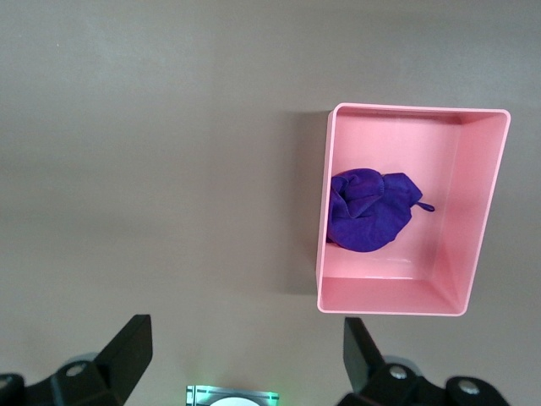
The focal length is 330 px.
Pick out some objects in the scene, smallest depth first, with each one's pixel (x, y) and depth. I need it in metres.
purple cloth: [368, 209], 0.529 m
pink plastic bin: [454, 156], 0.552 m

